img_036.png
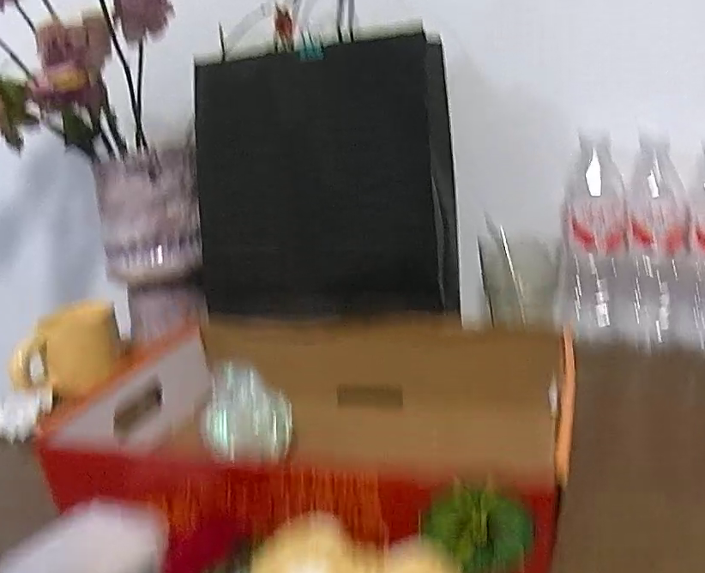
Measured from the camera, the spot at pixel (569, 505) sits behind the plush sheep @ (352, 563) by 113 mm.
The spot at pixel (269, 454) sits 425 mm from the camera.
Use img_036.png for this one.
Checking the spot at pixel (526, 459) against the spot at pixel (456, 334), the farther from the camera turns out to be the spot at pixel (456, 334).
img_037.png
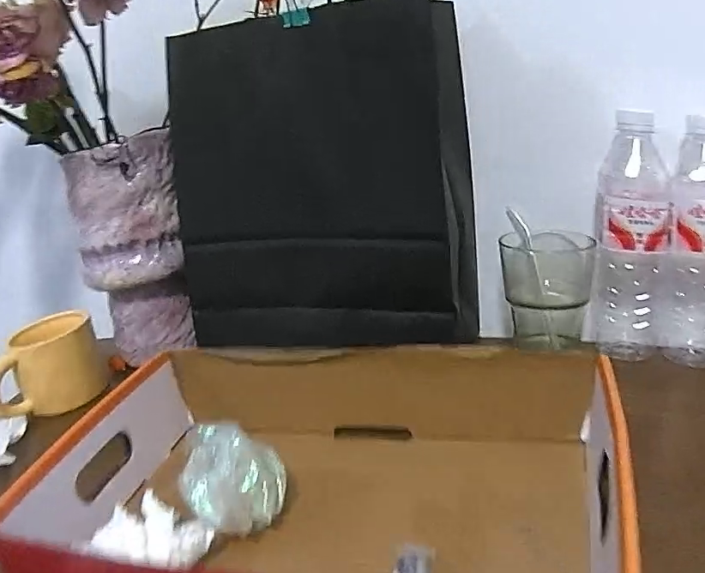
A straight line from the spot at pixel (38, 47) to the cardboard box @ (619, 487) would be 539 mm long.
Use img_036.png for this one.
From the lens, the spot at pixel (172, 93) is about 760 mm away.
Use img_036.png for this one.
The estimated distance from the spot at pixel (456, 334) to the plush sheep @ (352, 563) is 283 mm.
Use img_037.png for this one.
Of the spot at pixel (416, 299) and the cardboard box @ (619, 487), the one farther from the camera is the spot at pixel (416, 299).
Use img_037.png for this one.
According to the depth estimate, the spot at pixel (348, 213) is 524 mm from the camera.
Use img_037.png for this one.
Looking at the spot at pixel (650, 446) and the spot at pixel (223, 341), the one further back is the spot at pixel (223, 341).
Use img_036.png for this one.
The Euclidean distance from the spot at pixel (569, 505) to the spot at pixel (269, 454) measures 204 mm.
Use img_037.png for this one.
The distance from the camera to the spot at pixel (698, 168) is 488 mm.
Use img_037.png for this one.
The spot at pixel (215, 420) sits 501 mm from the camera.
